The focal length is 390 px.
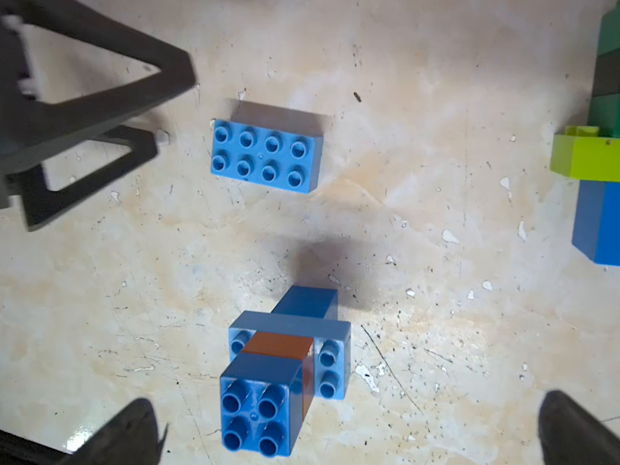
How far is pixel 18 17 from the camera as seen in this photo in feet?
0.461

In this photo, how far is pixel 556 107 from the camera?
195 mm

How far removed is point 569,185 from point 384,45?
128mm

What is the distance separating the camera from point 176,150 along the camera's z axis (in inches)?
10.55

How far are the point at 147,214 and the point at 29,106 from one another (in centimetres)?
15.9

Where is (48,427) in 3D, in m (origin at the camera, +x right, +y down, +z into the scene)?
(-0.217, 0.151, 0.363)

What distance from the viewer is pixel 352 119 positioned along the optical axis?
0.752 feet

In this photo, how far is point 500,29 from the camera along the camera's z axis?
0.194 meters

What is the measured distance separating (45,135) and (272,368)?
120mm

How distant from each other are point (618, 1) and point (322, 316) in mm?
216

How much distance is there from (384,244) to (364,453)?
141 mm

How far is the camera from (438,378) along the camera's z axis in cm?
25.1

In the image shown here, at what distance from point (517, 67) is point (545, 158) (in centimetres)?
5.0

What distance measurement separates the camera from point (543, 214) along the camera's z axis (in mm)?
210

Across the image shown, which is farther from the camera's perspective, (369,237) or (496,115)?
(369,237)

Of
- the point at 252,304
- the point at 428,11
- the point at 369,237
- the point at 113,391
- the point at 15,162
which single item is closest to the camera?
the point at 15,162

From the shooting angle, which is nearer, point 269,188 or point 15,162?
point 15,162

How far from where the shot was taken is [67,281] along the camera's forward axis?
0.321m

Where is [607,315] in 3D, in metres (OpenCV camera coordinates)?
(0.172, 0.045, 0.212)

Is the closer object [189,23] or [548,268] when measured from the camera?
[548,268]

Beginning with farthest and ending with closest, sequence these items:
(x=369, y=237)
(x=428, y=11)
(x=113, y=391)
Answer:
(x=113, y=391)
(x=369, y=237)
(x=428, y=11)

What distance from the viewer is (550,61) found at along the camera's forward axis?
191mm

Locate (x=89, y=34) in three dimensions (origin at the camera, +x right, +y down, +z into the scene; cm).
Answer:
(-8.5, -7.2, 15.3)
